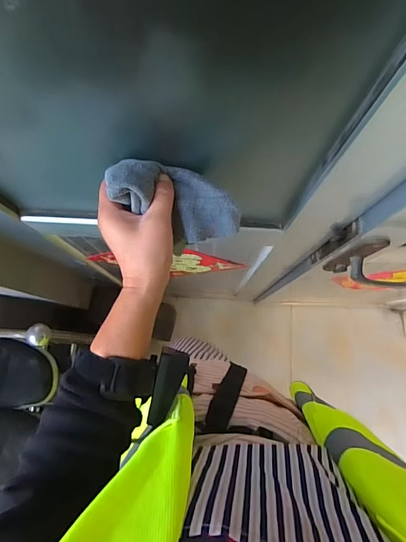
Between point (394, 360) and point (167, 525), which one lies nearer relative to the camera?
point (167, 525)

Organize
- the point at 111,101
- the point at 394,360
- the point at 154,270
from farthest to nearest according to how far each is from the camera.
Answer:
the point at 394,360
the point at 111,101
the point at 154,270

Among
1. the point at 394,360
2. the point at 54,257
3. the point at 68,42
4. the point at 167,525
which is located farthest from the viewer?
the point at 394,360

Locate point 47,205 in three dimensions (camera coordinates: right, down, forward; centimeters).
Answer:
(-21.4, -9.0, 49.3)

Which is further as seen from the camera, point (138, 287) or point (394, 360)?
point (394, 360)

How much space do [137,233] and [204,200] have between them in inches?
2.86

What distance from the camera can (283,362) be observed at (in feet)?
4.127

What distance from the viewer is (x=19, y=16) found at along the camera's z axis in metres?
0.412

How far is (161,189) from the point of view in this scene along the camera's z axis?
0.332 metres

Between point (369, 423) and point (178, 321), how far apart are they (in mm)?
688

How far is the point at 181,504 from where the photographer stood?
21.1cm

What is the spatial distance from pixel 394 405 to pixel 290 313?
42.0 centimetres

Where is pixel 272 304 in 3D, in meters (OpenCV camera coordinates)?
(0.242, 0.117, 1.279)

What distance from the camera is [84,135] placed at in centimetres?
53.0

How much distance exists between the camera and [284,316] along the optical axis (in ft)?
4.164

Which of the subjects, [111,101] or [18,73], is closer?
[18,73]

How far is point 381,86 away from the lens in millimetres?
217

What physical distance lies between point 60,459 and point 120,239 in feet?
0.597

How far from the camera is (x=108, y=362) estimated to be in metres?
0.320

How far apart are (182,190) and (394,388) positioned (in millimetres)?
1145

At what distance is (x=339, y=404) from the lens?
117.6 centimetres

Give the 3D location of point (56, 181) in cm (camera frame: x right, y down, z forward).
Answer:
(-20.7, -12.7, 50.3)

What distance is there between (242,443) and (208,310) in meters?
0.932
